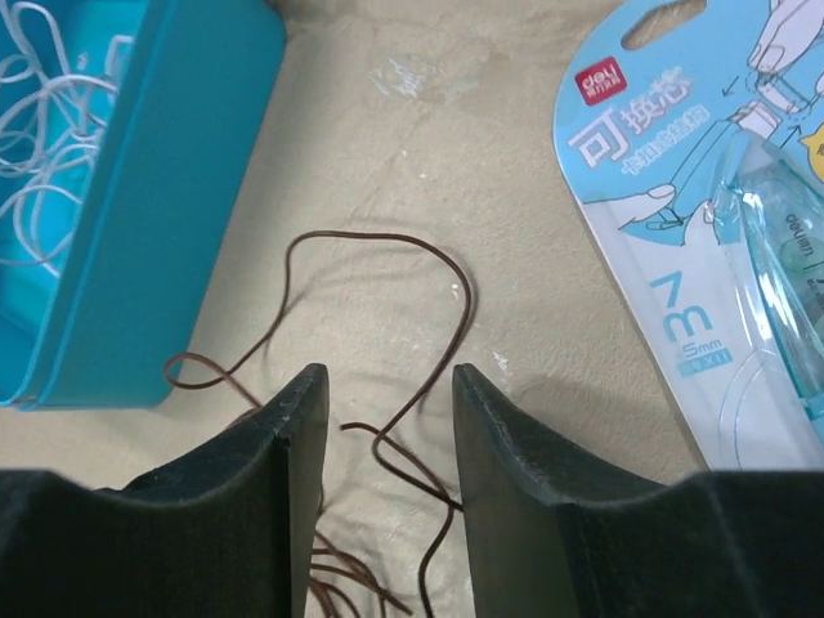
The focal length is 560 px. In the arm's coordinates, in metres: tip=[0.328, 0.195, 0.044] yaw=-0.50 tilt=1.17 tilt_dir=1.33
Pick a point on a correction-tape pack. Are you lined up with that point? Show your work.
Correction-tape pack: at (743, 129)
Going straight down, the gripper lands at: (443, 384)
Error right in the image ≈ 0.088 m
Error up in the image ≈ 0.060 m
Image right, in the arm's axes = (cos(yaw), sin(yaw)) = (cos(-0.50), sin(-0.50)) = (0.878, -0.479)
Image up, in the arm's axes = (-sin(yaw), cos(yaw)) = (0.479, 0.878)
Move = error right · image right + error up · image up = 0.088 · (0.878, -0.479) + 0.060 · (0.479, 0.878) = (0.106, 0.011) m
Target = tip + move = (0.328, 0.195) + (0.106, 0.011) = (0.434, 0.206) m
Length of the move = √(0.106² + 0.011²) = 0.107 m
Lined up (within 0.02 m)? 0.107 ≥ 0.02, so no
